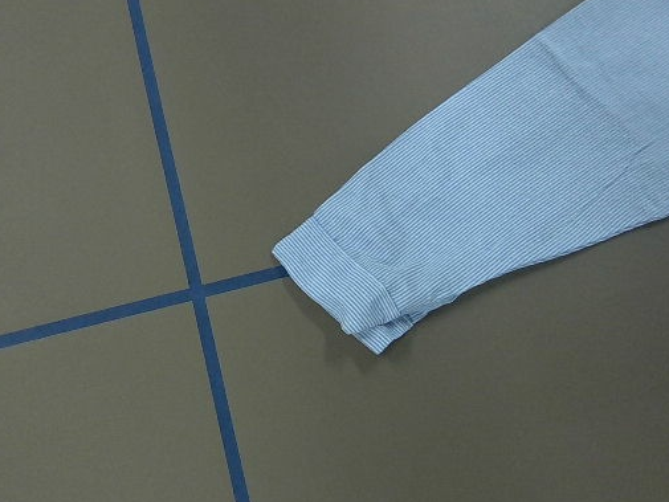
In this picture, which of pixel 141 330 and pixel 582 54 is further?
pixel 582 54

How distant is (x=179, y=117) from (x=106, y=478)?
284 millimetres

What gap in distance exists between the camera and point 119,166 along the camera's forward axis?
0.488 metres

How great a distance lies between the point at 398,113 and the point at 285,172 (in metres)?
0.105

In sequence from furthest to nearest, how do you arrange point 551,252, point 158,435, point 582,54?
point 582,54 > point 551,252 > point 158,435

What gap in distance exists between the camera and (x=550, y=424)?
45.8cm

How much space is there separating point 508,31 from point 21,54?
40.8 centimetres

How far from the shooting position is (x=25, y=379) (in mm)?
449

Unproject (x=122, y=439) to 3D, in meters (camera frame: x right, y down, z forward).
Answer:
(-0.155, 0.138, 0.443)

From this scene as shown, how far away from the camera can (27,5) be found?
1.690 ft

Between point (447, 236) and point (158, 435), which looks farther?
point (447, 236)

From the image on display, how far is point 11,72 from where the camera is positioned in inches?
19.75

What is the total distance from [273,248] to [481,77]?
0.222 meters

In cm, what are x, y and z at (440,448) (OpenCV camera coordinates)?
(7.7, 14.4, 45.1)

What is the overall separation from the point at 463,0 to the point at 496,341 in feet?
0.939

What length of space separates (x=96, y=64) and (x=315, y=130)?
19.3cm

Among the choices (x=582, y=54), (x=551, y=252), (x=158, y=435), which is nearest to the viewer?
(x=158, y=435)

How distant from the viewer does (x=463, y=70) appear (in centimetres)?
51.6

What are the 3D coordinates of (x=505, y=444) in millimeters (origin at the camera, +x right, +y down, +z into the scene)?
(124, 141, 454)

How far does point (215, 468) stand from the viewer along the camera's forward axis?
442 mm

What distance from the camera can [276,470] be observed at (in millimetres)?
443

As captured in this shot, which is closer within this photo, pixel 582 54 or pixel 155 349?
pixel 155 349

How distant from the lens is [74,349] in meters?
0.455
